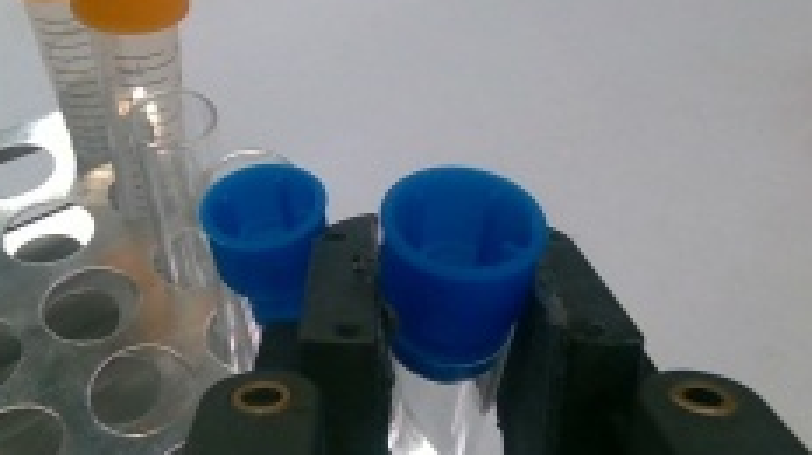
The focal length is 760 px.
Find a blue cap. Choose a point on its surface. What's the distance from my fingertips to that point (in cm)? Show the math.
Where the fingertips would meet: at (424, 282), depth ≈ 11.2 cm
Blue cap: at (463, 222), depth ≈ 9.7 cm
Ahead = object depth − fingertip depth = 9.7 − 11.2 = -1.5 cm
Right of the fingertips ≈ 0.4 cm
Down from the fingertips ≈ -0.8 cm
Straight-line distance = √(ahead² + right² + down²) = √((-1.5)² + 0.4² + (-0.8)²) = 1.7 cm
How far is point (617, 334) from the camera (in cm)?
8.0
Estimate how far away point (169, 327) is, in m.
0.147
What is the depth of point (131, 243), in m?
0.161
